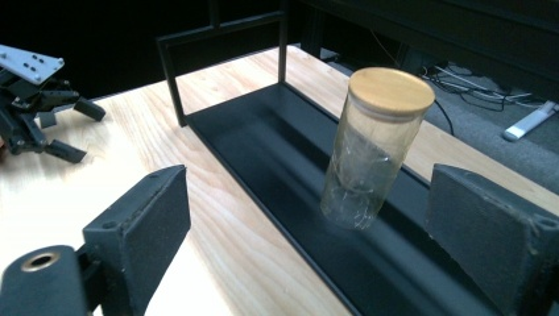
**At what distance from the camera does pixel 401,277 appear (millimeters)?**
276

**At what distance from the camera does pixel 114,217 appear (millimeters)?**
64

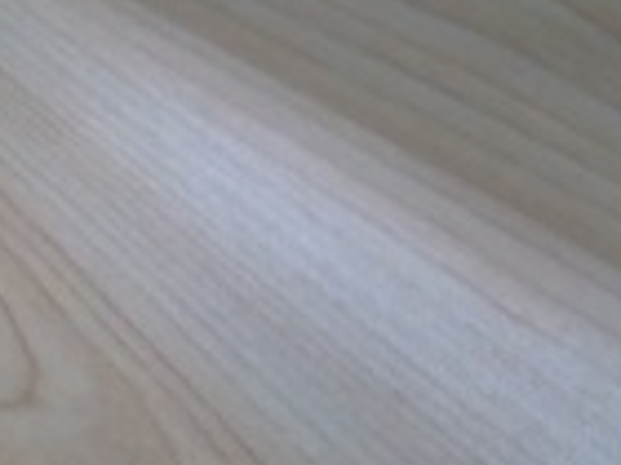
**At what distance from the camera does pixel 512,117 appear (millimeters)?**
165

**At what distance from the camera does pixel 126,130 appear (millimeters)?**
164

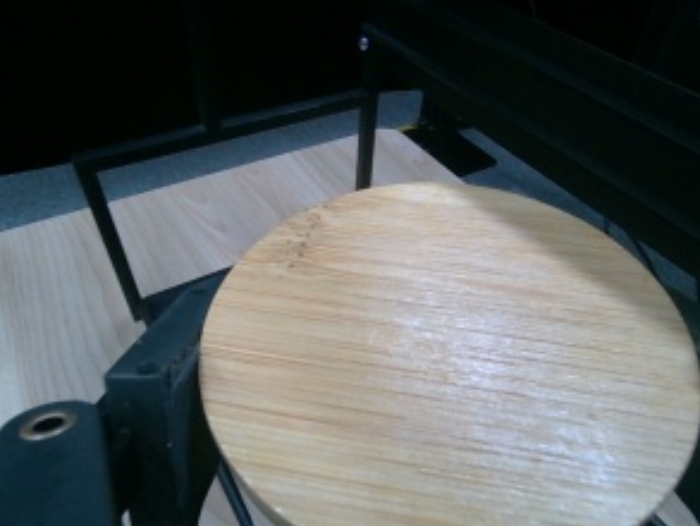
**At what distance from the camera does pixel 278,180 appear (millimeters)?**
530

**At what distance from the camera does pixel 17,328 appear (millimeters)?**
383

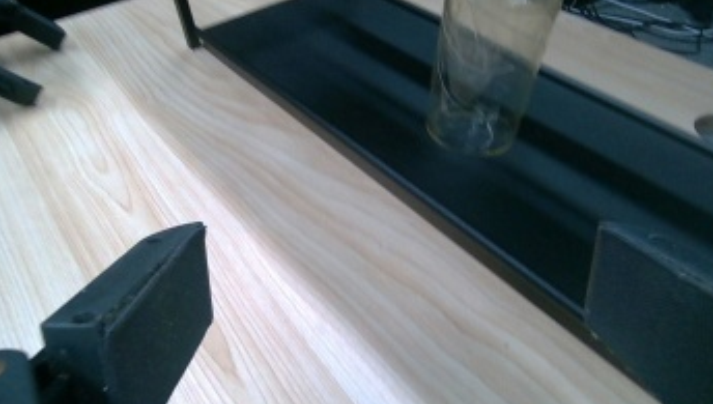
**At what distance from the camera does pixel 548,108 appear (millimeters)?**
352

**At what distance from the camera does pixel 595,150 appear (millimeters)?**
318

